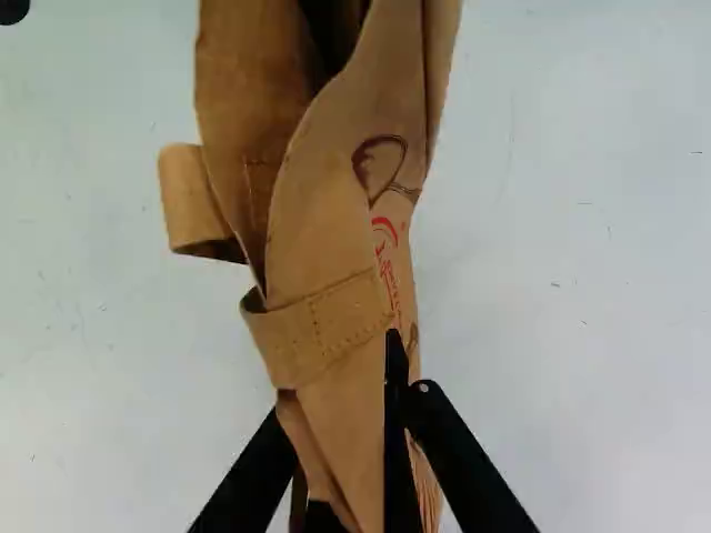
Is point (154,139) farther from the camera than point (501,400), or is it the other way around?
A) point (501,400)
B) point (154,139)
A
does point (462,71) sit further than 330 millimeters away from the lens
A) Yes
B) No
A
What's the distance to point (444,362) from the camera position?
A) 235 millimeters
B) 120 millimeters
C) 462 millimeters
C
Could you estimate how far point (218,433) is from the camera?
A) 424 millimeters
B) 861 millimeters
A
How far away does point (641,449) sit from the point where this was shot?
A) 1800 millimeters
B) 961 millimeters
C) 513 millimeters
C
